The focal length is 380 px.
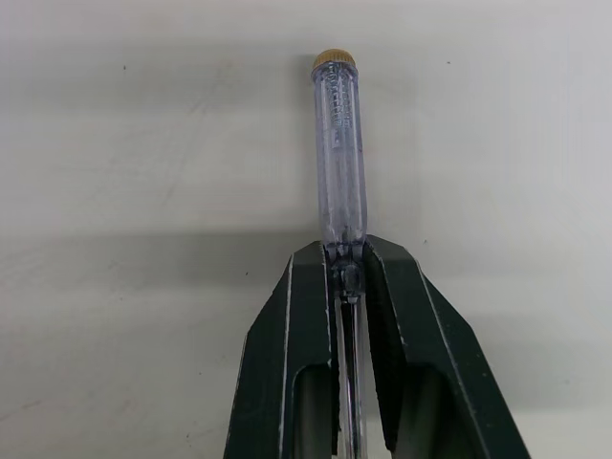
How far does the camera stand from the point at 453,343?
2.42 inches

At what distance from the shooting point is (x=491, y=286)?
0.342 feet

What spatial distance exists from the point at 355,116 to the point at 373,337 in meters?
0.06

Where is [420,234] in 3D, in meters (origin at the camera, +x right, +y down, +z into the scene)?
(0.033, 0.002, 0.107)

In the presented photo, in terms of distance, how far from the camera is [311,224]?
0.11 m

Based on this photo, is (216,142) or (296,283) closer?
(296,283)

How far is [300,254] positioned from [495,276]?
59 millimetres

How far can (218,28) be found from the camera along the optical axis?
113mm

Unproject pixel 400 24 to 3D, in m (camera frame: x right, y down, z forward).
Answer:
(0.030, -0.063, 0.116)

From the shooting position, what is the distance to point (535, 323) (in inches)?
4.04

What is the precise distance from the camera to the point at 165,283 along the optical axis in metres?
0.10

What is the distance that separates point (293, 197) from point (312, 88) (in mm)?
33

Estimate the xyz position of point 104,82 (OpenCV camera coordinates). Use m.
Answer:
(-0.059, -0.043, 0.110)

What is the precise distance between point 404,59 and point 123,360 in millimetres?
117

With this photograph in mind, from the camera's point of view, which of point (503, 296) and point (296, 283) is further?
point (503, 296)

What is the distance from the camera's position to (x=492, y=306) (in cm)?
10.3

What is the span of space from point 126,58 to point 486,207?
11.5 cm

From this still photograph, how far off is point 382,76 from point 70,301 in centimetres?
10.9

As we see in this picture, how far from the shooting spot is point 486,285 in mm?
104

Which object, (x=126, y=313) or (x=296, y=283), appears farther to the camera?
(x=126, y=313)

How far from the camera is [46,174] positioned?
0.353 feet
